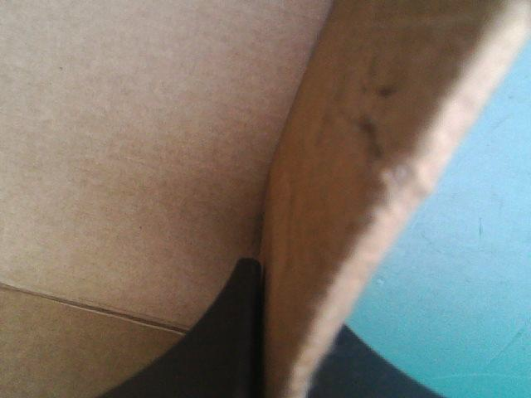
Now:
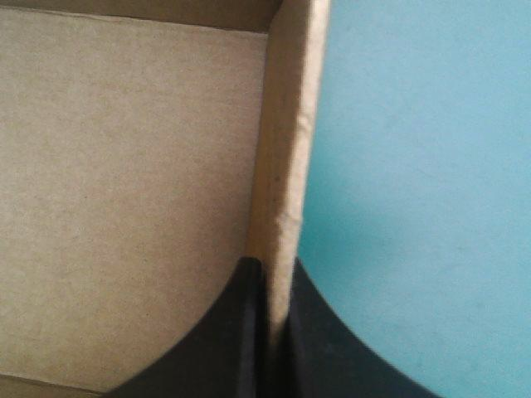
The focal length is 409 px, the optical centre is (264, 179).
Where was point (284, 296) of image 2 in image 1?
moved
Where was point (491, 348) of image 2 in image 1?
out of view
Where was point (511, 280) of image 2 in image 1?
out of view
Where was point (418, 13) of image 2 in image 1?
out of view
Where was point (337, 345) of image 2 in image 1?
on the gripper
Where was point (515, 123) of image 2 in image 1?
out of view
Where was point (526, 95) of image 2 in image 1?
out of view
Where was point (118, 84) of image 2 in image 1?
out of view
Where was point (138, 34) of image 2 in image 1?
out of view
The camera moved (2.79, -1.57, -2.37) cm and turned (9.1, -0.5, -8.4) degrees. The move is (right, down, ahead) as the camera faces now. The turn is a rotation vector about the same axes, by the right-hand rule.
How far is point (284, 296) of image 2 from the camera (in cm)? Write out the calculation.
Match in image 1: it moved, so can't triangulate
Estimated depth ≈ 9.2 cm
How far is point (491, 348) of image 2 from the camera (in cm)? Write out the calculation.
Match in image 1: out of view, so can't triangulate
Estimated depth ≈ 18.6 cm
